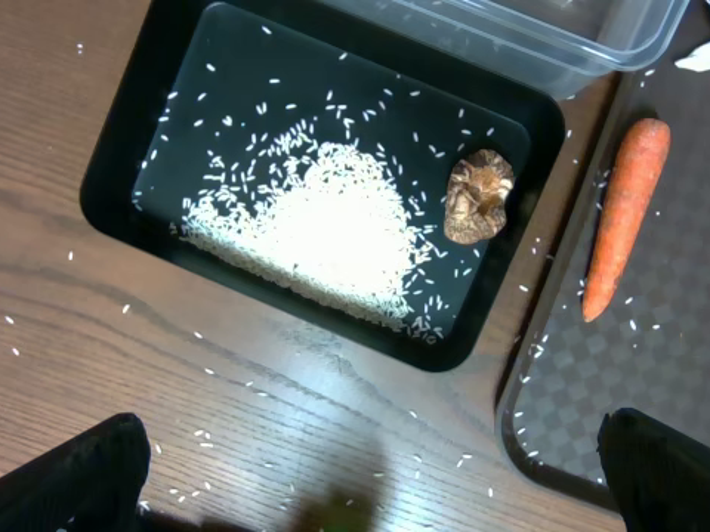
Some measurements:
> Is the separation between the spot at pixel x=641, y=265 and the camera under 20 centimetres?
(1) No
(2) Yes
(1)
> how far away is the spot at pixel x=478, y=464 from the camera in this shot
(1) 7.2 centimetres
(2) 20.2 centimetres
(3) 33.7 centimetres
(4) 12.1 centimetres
(3)
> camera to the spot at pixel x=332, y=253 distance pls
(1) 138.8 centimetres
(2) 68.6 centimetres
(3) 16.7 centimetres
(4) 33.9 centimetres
(4)
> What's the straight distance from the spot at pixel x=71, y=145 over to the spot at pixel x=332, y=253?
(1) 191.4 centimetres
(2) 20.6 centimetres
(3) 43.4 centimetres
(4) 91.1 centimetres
(2)
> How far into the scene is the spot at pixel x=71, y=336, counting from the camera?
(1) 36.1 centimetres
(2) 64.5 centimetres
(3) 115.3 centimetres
(1)
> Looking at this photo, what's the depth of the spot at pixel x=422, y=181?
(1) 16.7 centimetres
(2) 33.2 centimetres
(2)
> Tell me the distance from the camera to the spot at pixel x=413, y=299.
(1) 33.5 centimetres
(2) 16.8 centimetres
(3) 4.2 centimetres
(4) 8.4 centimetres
(1)
